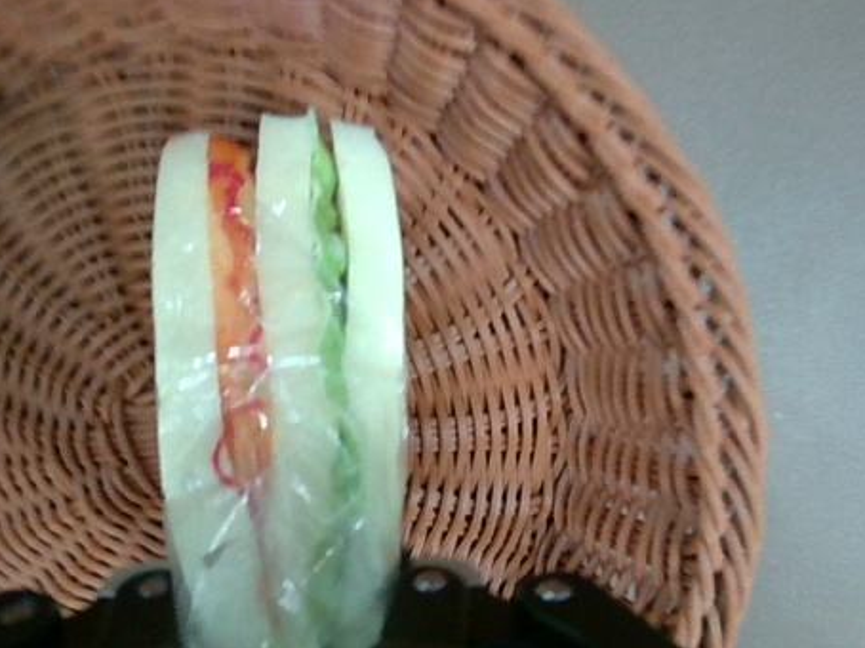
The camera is 222 mm above the work surface.
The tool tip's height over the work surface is 69 mm.
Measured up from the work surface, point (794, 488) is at 0 mm.
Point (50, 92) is 17 mm above the work surface.
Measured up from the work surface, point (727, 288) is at 56 mm.
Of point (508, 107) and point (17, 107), point (17, 107) is lower.
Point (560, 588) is 115 mm above the work surface.
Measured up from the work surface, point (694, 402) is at 56 mm.
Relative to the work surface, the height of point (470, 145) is 23 mm.
